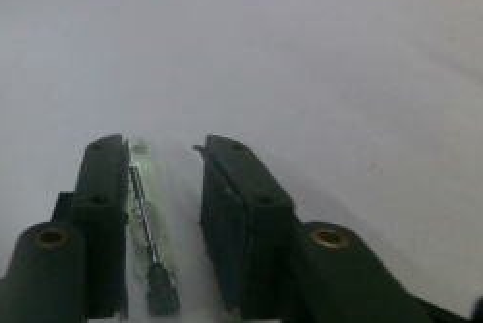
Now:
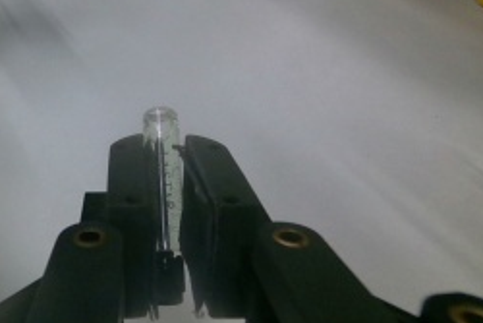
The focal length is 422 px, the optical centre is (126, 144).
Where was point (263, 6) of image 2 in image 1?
out of view
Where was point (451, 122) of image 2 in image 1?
out of view
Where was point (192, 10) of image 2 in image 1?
out of view
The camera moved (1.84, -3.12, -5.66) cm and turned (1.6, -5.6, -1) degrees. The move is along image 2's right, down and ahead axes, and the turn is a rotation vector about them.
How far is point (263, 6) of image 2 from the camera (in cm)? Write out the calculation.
In image 1: out of view, so can't triangulate
Depth by eye ≈ 25.6 cm
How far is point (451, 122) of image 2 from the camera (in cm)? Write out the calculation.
In image 1: out of view, so can't triangulate
Depth by eye ≈ 17.8 cm
